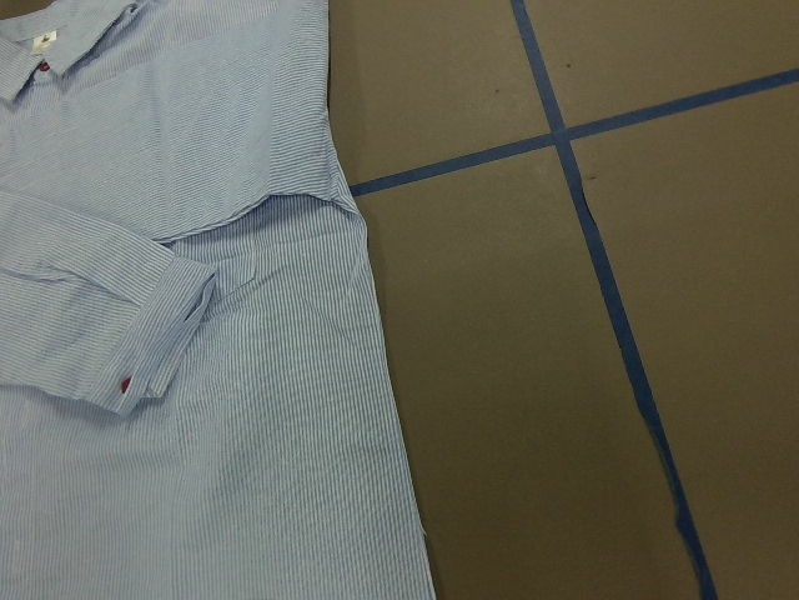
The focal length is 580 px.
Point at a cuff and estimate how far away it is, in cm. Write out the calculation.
Pixel: (186, 311)
Edge pixels: (114, 412), (204, 265)
Apparent size = √((204 − 114)² + (412 − 265)²) = 172 px
Physical size ≈ 11.4 cm
Distance = focal length × physical size / apparent size = 580 × 11.4 / 172 = 38.4 cm
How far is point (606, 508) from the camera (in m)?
0.320
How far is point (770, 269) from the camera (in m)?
0.345
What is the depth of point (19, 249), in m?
0.456
